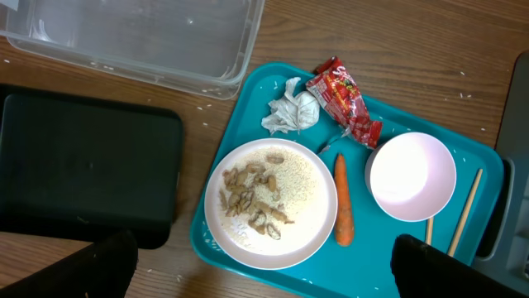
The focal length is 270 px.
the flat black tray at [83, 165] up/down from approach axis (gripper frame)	down 11.4 cm
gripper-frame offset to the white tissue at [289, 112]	right 3.2 cm; down 4.1 cm; forward 27.4 cm
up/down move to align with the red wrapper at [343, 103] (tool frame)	down 3.2 cm
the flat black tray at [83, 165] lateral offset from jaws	left 25.8 cm
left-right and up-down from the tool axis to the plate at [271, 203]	right 0.9 cm; down 16.3 cm
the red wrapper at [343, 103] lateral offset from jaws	right 10.6 cm
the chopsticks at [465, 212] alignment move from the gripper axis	right 30.7 cm; down 19.3 cm
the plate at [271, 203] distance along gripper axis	23.7 cm
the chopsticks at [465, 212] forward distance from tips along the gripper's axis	25.4 cm
